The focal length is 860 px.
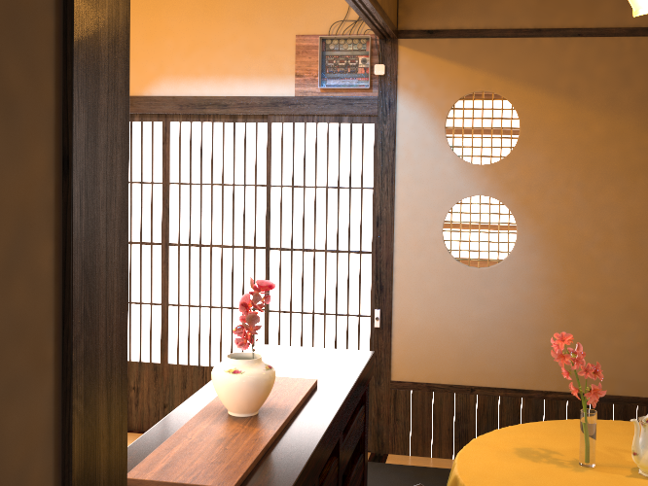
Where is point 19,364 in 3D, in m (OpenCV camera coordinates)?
(-0.37, 0.15, 1.05)

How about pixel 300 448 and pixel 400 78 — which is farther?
pixel 400 78

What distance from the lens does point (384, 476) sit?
15.7ft

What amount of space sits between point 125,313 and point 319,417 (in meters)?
1.38

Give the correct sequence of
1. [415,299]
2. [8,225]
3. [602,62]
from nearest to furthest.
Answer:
[8,225] < [602,62] < [415,299]

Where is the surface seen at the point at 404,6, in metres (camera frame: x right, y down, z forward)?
(0.46, -1.37, 4.91)

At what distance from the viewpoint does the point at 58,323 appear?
3.75 ft

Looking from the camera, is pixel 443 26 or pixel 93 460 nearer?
pixel 93 460

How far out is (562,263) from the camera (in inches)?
192

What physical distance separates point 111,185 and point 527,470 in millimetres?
2174

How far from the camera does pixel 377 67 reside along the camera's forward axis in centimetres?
494

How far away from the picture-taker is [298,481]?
6.96ft

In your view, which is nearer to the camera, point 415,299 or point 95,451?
point 95,451

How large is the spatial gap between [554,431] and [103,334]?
2.56m

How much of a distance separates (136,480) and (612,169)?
355cm

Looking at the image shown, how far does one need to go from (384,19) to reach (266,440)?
2629mm

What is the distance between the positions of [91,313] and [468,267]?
3.96 m

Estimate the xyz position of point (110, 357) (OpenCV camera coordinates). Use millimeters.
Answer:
(-313, 167, 1272)

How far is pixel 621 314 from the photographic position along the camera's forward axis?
4.85m

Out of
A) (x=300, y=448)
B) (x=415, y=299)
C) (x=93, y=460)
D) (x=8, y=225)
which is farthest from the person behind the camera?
(x=415, y=299)

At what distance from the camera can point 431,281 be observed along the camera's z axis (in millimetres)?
5035

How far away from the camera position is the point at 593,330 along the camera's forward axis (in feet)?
16.0

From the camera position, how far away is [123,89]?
50.1 inches
